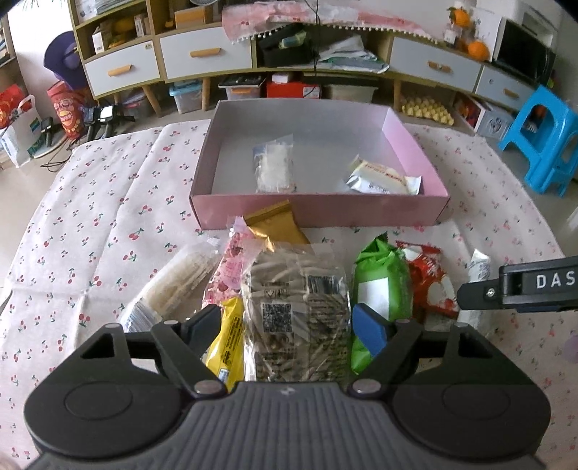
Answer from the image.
depth at the red packet at (x=430, y=282) (m) ... 0.199
the white-yellow packet at (x=384, y=177) depth from viewpoint (m) ... 0.284
extra camera distance the gold packet at (x=278, y=226) compared to the yellow packet at (x=228, y=340) (m) ... 0.055
how much farther the spot at pixel (x=122, y=244) is than the pink packet at (x=231, y=268) (m) ... 0.041
the green packet at (x=381, y=289) depth from viewpoint (m) ... 0.169
point-to-point distance the gold packet at (x=278, y=226)–the red packet at (x=430, y=282) (m) ... 0.134
